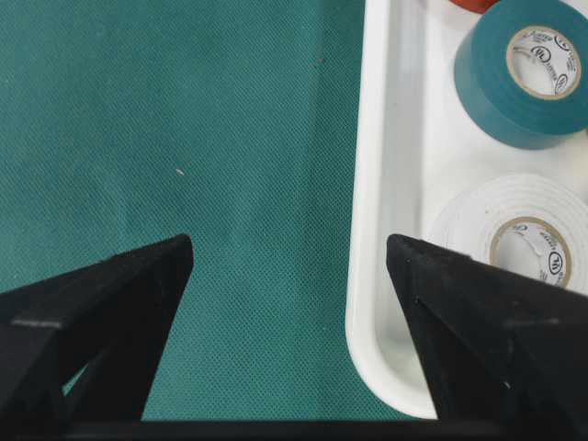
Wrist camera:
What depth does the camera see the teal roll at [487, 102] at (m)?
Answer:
0.266m.
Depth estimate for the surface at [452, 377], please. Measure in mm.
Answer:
121mm.
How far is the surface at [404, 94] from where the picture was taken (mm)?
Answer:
278mm.
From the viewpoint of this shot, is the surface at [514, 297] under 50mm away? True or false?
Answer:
False.
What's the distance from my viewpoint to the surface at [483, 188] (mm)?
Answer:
256mm.
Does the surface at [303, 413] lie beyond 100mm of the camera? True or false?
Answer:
True.
